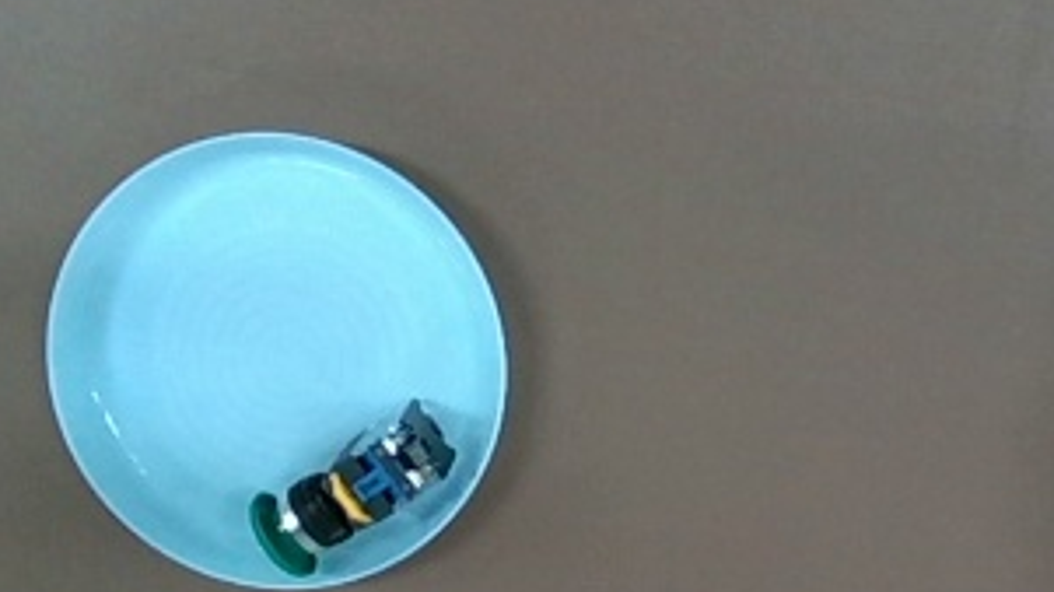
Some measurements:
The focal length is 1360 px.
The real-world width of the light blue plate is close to 184 millimetres.
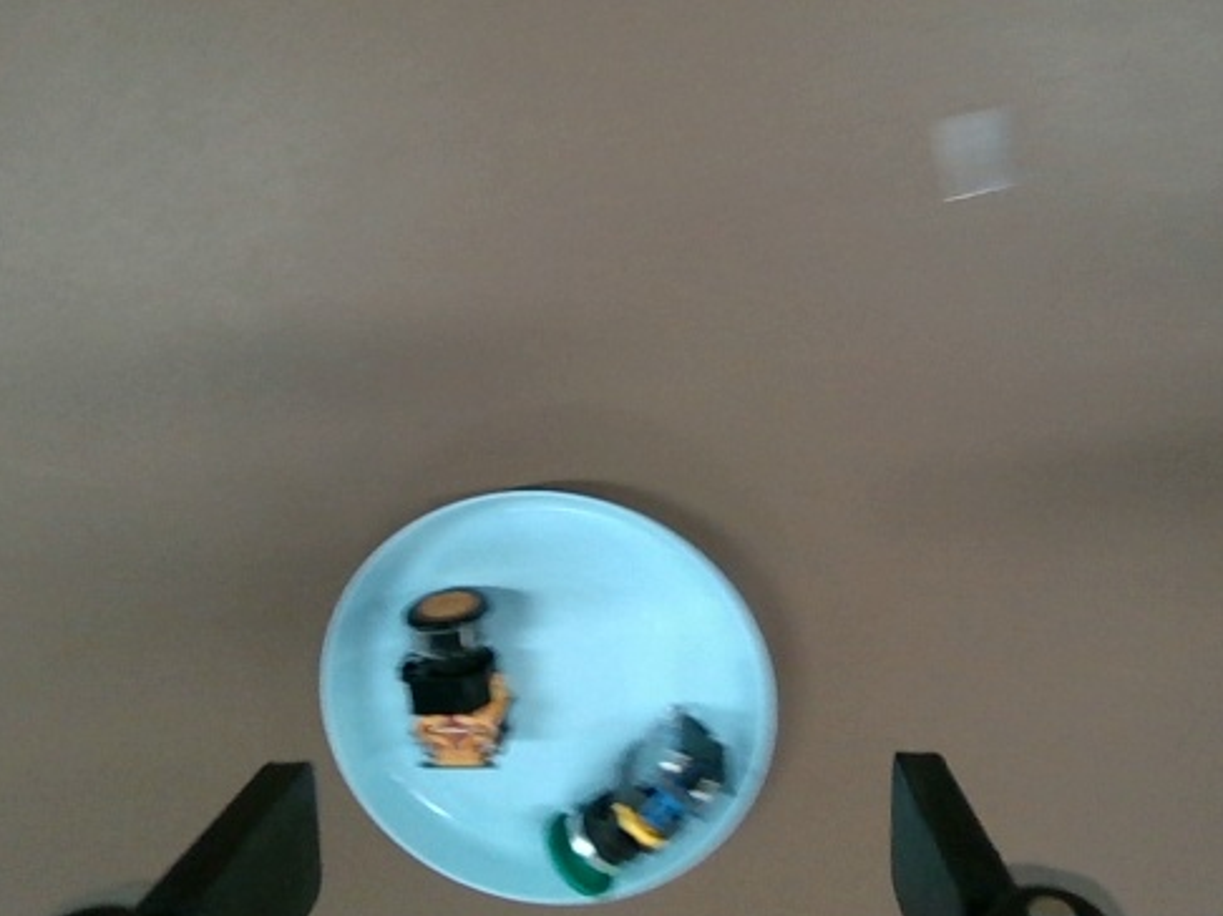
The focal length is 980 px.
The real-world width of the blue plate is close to 186 millimetres.
